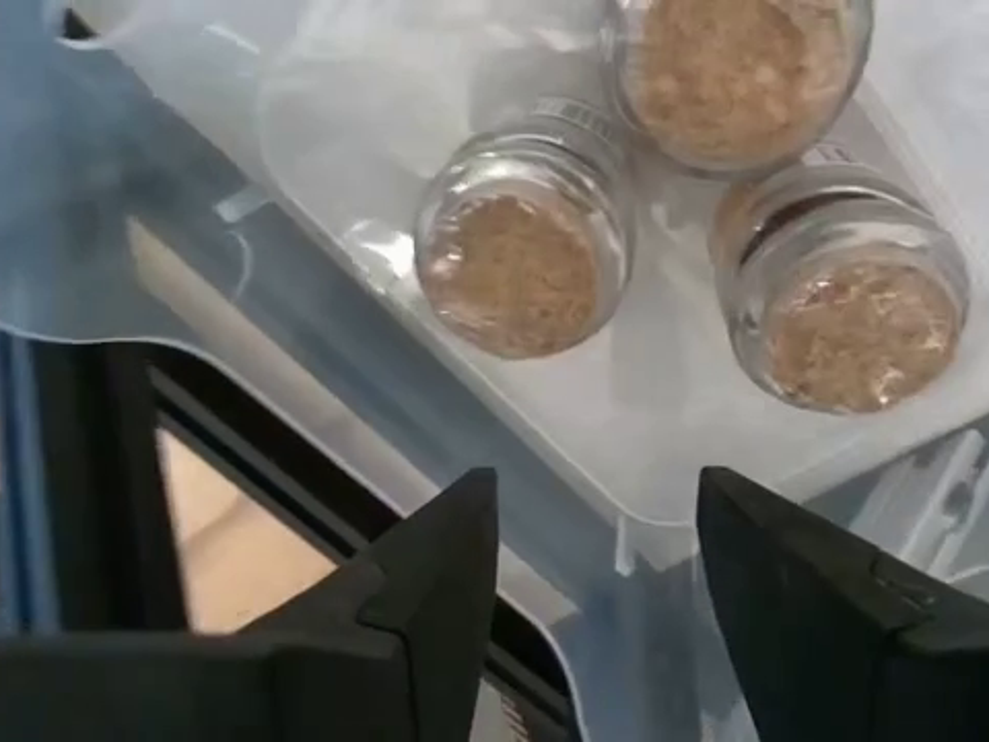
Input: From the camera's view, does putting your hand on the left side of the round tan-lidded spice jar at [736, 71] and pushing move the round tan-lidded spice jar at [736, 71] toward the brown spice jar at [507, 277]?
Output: No
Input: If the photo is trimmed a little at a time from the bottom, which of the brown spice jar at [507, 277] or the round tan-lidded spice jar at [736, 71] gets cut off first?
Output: The brown spice jar
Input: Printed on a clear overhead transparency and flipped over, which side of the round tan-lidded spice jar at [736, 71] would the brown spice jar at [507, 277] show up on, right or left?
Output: Right
